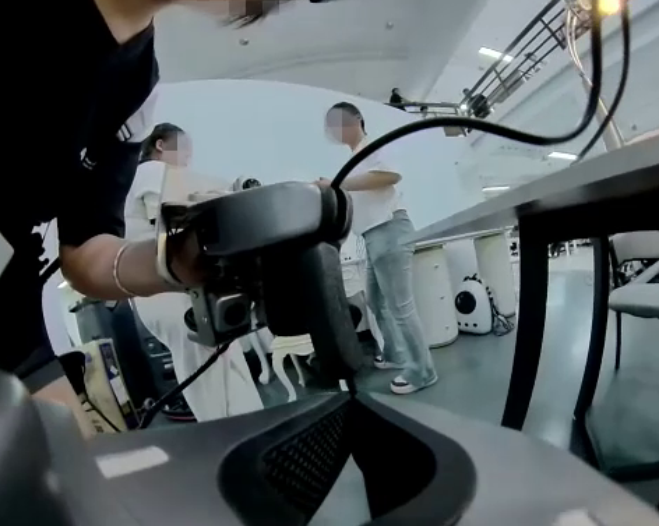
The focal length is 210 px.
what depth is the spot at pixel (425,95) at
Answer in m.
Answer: 4.46 m
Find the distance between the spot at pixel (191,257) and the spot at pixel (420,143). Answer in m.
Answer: 2.40 m
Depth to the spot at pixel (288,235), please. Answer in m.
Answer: 0.09 m
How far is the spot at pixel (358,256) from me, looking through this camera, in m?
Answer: 1.52 m
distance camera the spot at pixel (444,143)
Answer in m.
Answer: 1.93 m
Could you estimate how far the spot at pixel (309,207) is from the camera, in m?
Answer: 0.09 m
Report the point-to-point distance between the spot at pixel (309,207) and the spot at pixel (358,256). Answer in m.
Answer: 1.45 m
